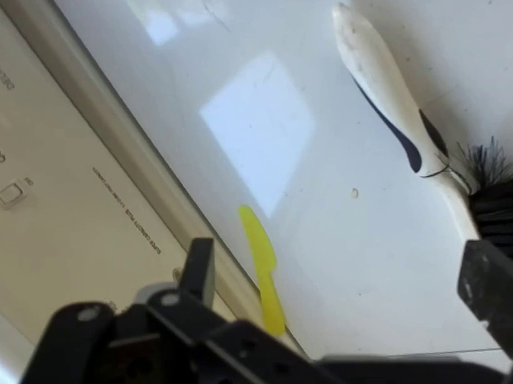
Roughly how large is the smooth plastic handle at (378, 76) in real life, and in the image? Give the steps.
True size ≈ 12.3 cm
Edge pixels: (336, 6), (437, 174)
Size in pixels = √((437 − 336)² + (174 − 6)²) = 196 px
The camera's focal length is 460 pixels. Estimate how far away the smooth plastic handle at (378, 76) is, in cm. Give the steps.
Distance = focal length × true size / size in pixels = 460 × 12.3 / 196 = 28.9 cm
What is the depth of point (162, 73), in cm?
36.0
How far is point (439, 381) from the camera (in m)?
0.090
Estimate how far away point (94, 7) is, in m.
0.351
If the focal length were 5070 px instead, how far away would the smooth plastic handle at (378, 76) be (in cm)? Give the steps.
Distance = focal length × true size / size in pixels = 5070 × 12.3 / 196 = 318.2 cm
